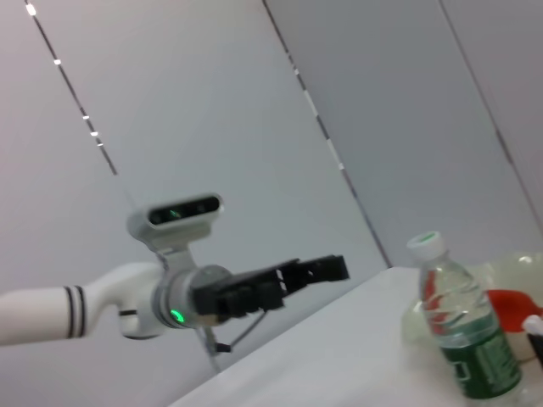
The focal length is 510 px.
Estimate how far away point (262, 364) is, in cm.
86.4
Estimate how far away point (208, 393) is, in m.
0.856
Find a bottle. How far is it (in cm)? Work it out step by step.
Position in the image: (462, 321)
Edges: (433, 336), (493, 309)
Size in the image = sqrt((493 - 433)^2 + (336 - 309)^2) = 66 px
Actual size: about 5.8 cm
Depth = focal length * actual size / size in the image = 510 * 5.8 / 66 = 44.8 cm
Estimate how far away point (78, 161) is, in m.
0.905
